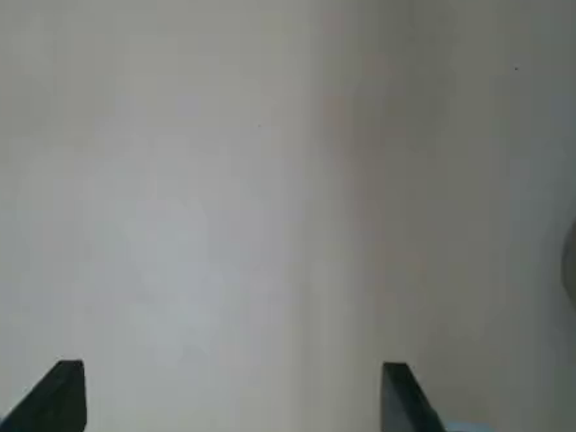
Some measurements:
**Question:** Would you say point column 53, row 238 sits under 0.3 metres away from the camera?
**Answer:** No.

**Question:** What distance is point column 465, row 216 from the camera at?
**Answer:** In this image, the depth of point column 465, row 216 is roughly 0.611 metres.

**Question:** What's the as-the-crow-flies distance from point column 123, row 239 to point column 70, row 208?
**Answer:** Between point column 123, row 239 and point column 70, row 208, the distance is 0.074 metres.

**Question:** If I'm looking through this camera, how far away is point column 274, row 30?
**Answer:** Looking through the camera, point column 274, row 30 is about 0.568 metres away.

